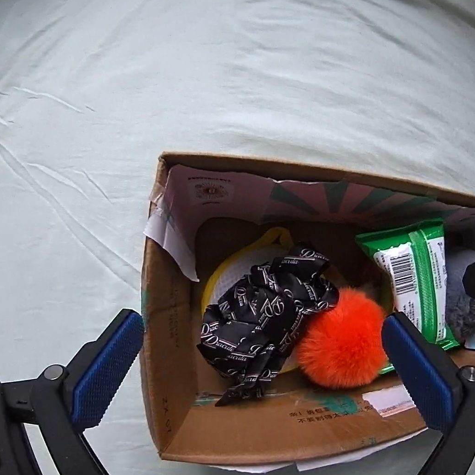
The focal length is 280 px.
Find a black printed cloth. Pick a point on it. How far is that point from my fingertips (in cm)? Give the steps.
Where the fingertips would meet: pixel (262, 307), depth ≈ 13.1 cm
Black printed cloth: pixel (252, 329), depth ≈ 17.1 cm
Ahead = object depth − fingertip depth = 17.1 − 13.1 = 4.0 cm
Right of the fingertips ≈ -0.7 cm
Down from the fingertips ≈ 2.5 cm
Total distance = √(ahead² + right² + down²) = √(4.0² + (-0.7)² + 2.5²) = 4.8 cm
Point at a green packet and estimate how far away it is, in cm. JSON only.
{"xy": [410, 252], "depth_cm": 18.0}
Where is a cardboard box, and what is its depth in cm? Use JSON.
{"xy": [206, 215], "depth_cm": 21.7}
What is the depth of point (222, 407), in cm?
18.0
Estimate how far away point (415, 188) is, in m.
0.168
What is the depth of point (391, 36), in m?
0.312
